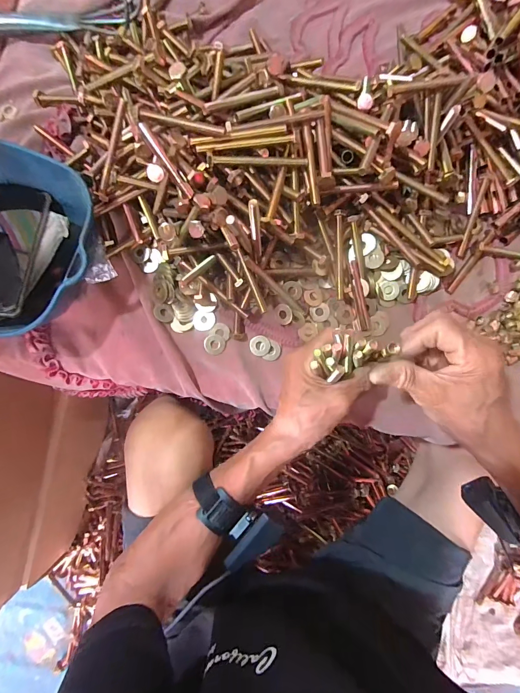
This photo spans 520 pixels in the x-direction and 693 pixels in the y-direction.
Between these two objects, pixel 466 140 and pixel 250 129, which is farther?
pixel 466 140

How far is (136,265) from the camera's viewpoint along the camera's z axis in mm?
416

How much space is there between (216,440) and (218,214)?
568mm

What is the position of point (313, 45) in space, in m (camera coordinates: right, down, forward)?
(0.073, -0.414, 0.473)

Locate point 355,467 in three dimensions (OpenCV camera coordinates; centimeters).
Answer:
(19.3, 24.4, 69.8)

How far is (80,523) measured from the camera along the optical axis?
772 millimetres

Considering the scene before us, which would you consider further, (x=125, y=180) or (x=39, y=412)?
(x=39, y=412)

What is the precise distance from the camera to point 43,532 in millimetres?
647

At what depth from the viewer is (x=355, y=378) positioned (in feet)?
1.13

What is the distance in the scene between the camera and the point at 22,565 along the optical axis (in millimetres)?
599

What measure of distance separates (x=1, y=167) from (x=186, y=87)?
221 millimetres

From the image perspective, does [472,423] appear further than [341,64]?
No

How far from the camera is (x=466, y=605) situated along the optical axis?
0.81 metres

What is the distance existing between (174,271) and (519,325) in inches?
16.81

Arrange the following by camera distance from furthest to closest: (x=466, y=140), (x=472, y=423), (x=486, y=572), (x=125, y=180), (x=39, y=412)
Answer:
(x=486, y=572) > (x=39, y=412) > (x=466, y=140) > (x=125, y=180) > (x=472, y=423)

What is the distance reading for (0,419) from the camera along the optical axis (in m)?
0.51

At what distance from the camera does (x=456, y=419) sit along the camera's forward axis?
291 millimetres

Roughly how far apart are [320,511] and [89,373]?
20.08 inches

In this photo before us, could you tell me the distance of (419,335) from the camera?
30.0 centimetres

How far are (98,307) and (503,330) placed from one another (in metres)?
0.49

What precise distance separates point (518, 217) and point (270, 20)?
0.42 m

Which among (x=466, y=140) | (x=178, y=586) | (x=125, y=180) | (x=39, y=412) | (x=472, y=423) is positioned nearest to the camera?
(x=472, y=423)

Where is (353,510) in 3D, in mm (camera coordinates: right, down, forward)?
(189, 330, 694)
